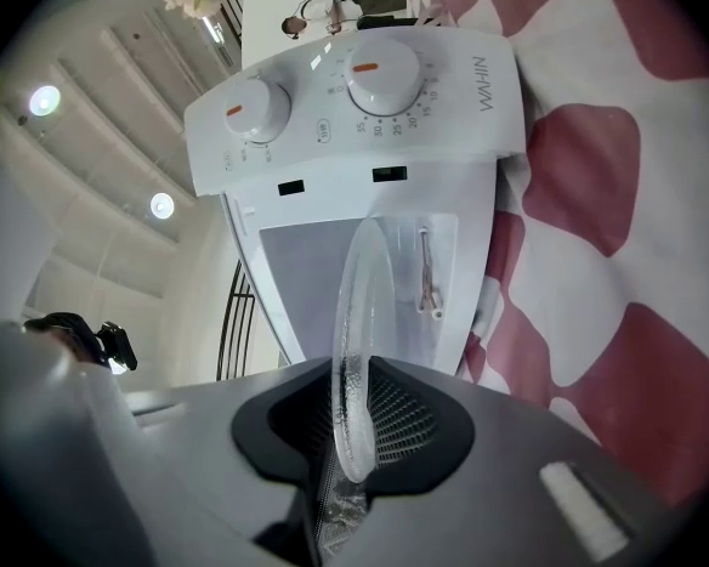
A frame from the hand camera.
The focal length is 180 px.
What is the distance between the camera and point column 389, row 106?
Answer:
7.2 cm
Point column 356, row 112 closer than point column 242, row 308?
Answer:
yes
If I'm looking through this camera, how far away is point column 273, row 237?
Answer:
17.3 cm
